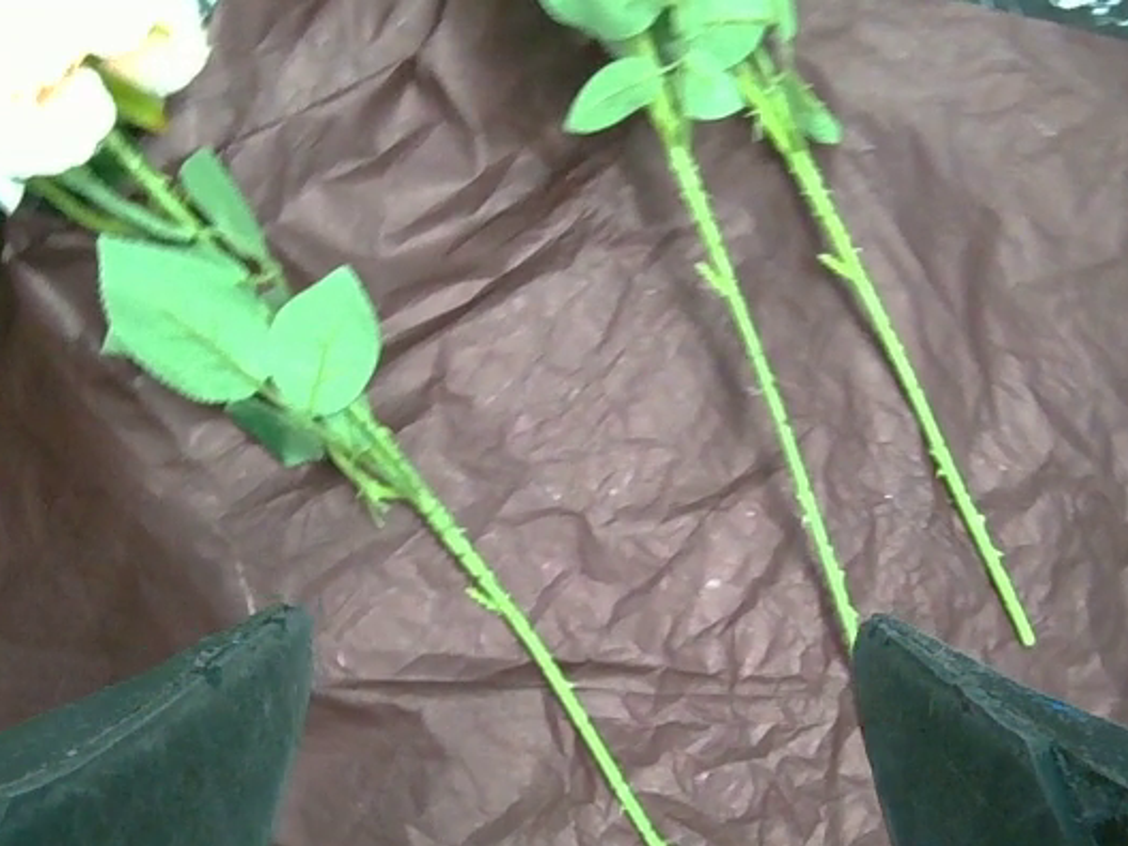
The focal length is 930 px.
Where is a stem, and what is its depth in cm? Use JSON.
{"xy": [763, 97], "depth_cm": 32.1}
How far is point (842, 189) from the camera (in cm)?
35.3
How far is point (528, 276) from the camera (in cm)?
31.7
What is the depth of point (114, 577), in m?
0.257
